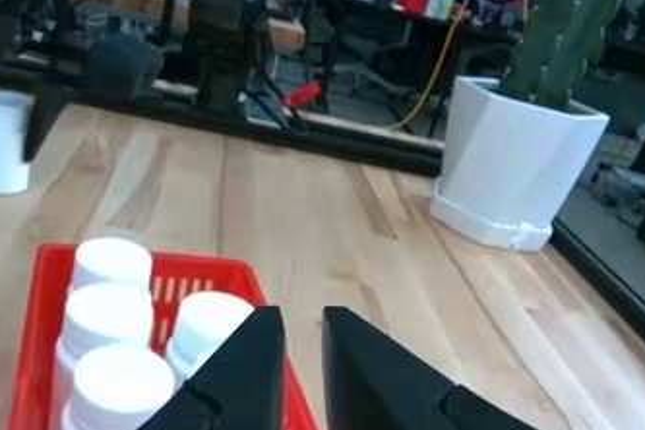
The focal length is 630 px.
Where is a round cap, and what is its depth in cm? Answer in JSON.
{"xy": [111, 258], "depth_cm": 29.6}
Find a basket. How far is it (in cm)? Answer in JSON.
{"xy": [184, 274], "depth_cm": 35.0}
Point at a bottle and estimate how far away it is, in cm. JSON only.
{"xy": [124, 374], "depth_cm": 22.8}
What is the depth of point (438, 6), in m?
3.46
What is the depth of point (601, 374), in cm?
45.1
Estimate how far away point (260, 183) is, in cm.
63.8
